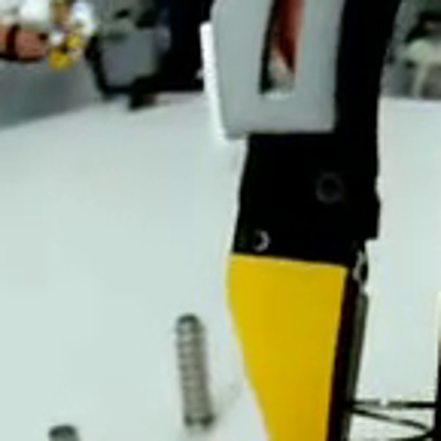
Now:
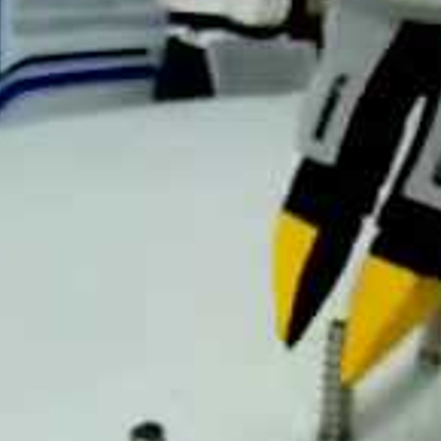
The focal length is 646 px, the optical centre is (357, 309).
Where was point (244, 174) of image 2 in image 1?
[8, 220]
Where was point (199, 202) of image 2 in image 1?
out of view
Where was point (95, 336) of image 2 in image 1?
out of view
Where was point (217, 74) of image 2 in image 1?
out of view
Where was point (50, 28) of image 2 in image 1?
out of view
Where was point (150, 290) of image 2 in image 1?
out of view
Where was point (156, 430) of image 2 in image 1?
out of view
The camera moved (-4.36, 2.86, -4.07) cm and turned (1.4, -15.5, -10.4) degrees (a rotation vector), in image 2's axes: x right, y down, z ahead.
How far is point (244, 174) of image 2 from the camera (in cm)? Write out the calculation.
Same point in image 1: (8, 220)
Lens distortion: too large to triangulate
Depth by eye ≈ 74.3 cm
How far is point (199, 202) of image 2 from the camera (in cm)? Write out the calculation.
Same point in image 1: out of view, so can't triangulate
Depth by eye ≈ 62.4 cm
